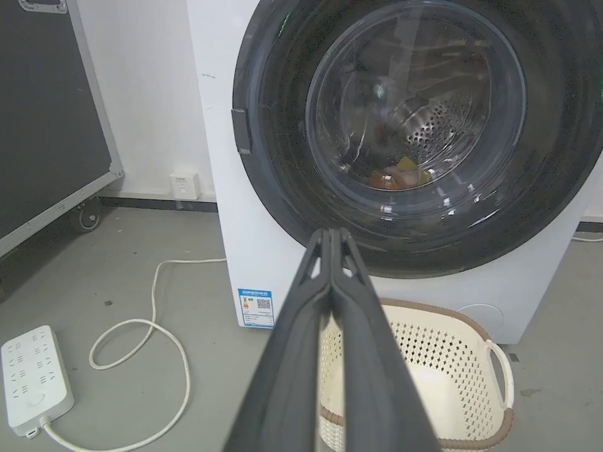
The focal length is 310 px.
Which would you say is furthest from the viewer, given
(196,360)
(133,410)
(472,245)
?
(196,360)

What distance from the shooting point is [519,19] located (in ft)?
1.049

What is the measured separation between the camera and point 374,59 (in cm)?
41.6

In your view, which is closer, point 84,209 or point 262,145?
point 262,145

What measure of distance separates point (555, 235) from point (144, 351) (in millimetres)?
846

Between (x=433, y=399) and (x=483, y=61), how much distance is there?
0.581m

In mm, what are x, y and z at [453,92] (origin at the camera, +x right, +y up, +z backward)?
(220, 194, -419)

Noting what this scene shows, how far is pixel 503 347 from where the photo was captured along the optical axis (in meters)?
0.652

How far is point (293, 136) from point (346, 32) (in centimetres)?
15.5

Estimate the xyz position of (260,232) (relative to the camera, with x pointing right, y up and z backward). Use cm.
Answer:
(-7.0, -1.2, -56.5)

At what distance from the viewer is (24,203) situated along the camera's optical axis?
857mm

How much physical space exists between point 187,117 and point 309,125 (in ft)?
2.492

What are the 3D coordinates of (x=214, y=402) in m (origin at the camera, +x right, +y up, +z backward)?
(-0.161, -0.331, -0.600)

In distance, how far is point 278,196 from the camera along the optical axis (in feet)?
1.602

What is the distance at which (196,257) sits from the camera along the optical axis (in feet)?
3.267

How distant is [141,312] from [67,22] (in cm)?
85.9

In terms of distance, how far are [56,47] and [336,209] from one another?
0.968 metres

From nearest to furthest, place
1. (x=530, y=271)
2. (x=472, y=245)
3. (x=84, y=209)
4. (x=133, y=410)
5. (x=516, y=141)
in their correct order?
(x=516, y=141) < (x=472, y=245) < (x=530, y=271) < (x=133, y=410) < (x=84, y=209)

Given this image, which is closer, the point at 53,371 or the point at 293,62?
the point at 293,62

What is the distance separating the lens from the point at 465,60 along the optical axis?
0.387m

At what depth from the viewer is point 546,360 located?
0.614 meters

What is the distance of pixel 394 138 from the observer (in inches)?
18.73

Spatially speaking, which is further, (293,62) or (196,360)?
(196,360)
